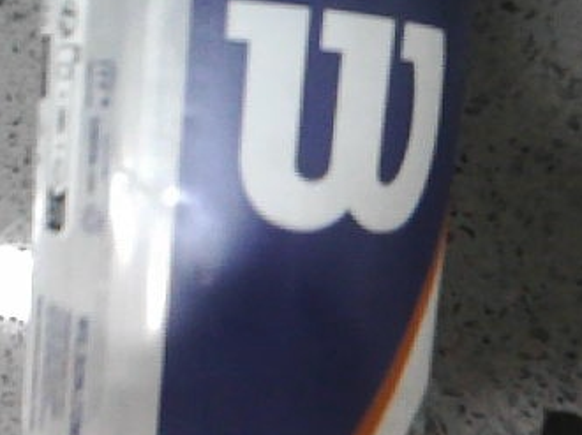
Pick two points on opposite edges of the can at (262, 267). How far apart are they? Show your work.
Real size ≈ 6.5 cm
Endpoints: (33, 258), (440, 275)
Size in the image = √((440 − 33)² + (275 − 258)²) = 407 px
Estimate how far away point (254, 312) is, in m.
0.123
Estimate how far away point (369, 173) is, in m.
0.124
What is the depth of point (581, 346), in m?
0.184
